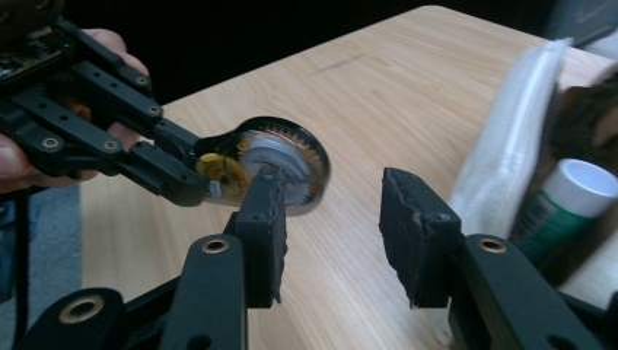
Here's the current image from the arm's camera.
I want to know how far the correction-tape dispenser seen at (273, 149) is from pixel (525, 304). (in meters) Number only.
0.108
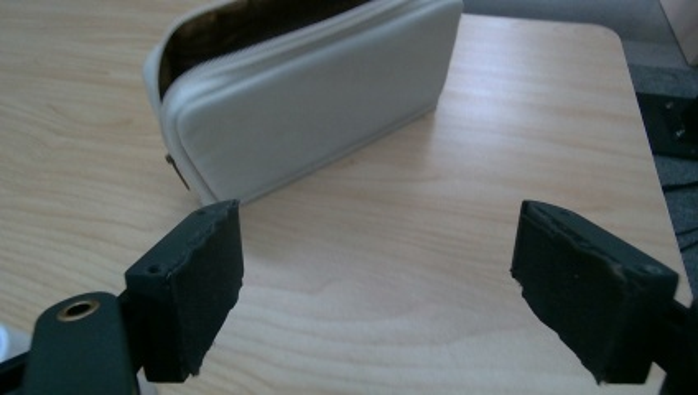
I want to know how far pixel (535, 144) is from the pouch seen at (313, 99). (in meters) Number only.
0.177
